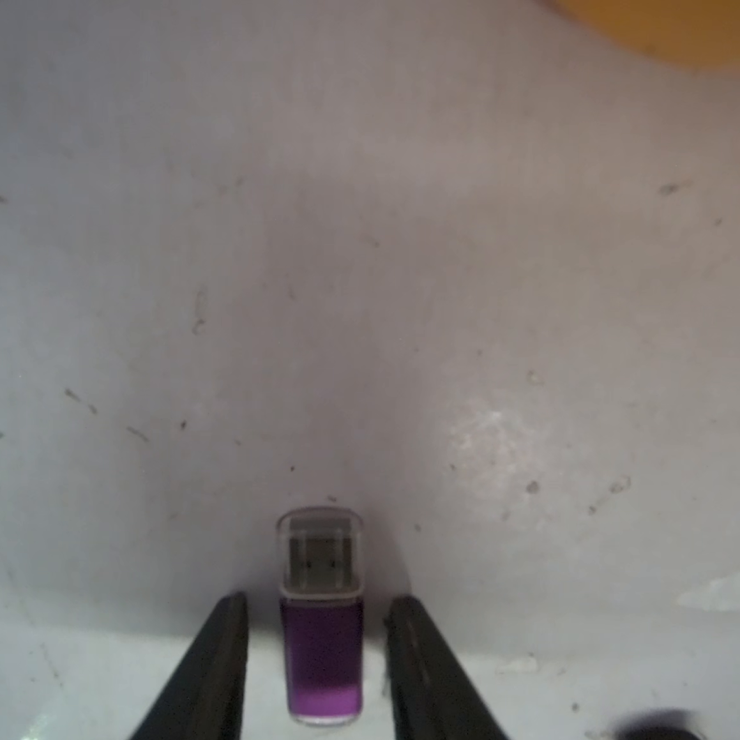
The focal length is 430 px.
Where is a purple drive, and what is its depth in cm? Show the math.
Location: (318, 533)
Edge pixels: (281, 617), (362, 615)
Apparent span = √((362 - 281)² + (617 - 615)²) = 81 px
Real span ≈ 1.7 cm
Depth = focal length × real span / apparent span = 430 × 1.7 / 81 = 9.0 cm
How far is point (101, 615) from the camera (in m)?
0.097
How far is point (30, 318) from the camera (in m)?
0.074
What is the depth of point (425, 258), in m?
0.070
